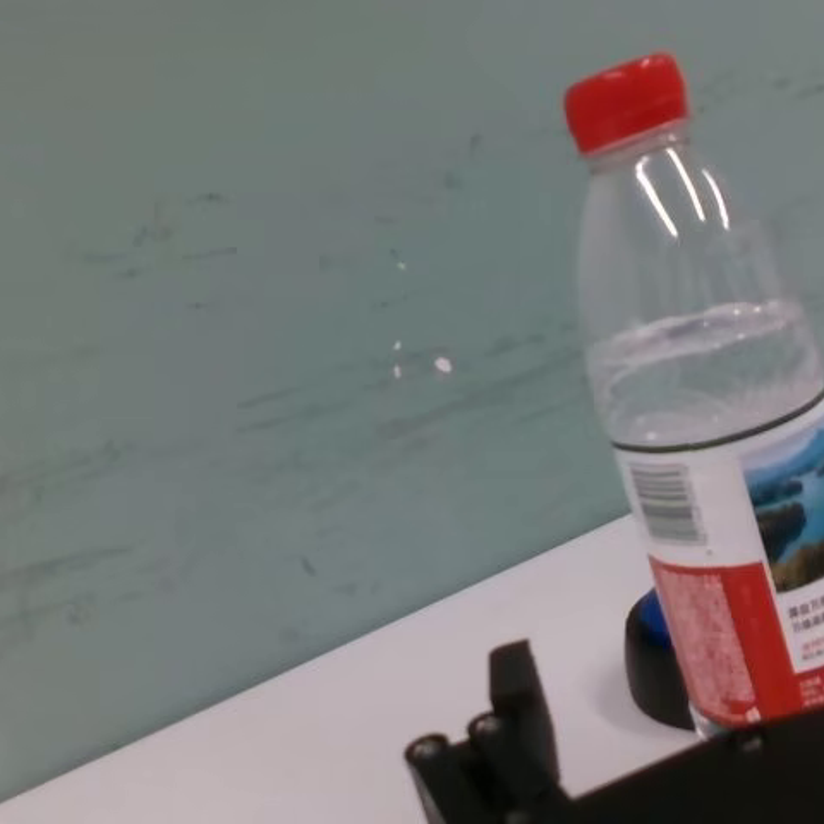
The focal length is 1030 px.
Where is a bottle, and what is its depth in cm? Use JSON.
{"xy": [702, 361], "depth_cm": 27.6}
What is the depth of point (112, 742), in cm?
52.1
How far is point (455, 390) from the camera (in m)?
0.574
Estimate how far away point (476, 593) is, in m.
0.581
